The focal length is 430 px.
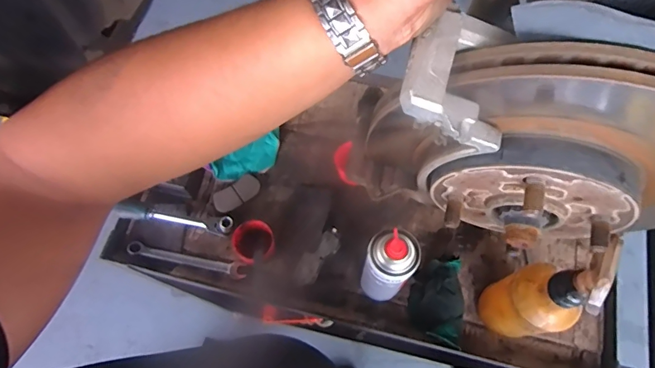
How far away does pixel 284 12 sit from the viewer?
0.23 metres

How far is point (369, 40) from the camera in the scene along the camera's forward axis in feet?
0.75

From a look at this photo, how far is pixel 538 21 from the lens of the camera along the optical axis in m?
0.23

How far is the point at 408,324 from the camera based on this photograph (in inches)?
26.72

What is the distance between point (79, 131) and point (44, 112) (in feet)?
0.08

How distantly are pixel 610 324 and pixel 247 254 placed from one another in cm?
57.6

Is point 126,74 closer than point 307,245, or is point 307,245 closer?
point 126,74

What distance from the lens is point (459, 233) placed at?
74.6 cm

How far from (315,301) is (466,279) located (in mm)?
254

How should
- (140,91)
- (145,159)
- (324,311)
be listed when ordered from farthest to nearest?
(324,311) > (145,159) > (140,91)

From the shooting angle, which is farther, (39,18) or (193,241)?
(193,241)

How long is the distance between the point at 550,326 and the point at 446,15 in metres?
0.44

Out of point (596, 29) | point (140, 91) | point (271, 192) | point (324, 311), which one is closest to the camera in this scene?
point (596, 29)

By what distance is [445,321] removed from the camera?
0.67 m

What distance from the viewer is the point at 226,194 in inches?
30.21

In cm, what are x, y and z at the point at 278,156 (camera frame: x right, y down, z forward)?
(-9.3, -5.3, 81.7)

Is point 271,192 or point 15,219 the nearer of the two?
point 15,219

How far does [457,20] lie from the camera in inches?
9.86

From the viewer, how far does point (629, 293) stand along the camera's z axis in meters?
0.72

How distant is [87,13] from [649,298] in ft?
2.85

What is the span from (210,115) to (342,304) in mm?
501

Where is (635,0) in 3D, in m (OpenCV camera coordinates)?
(0.174, -0.104, 0.243)

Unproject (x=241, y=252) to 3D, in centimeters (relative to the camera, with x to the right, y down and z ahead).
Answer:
(-14.1, 11.2, 70.5)
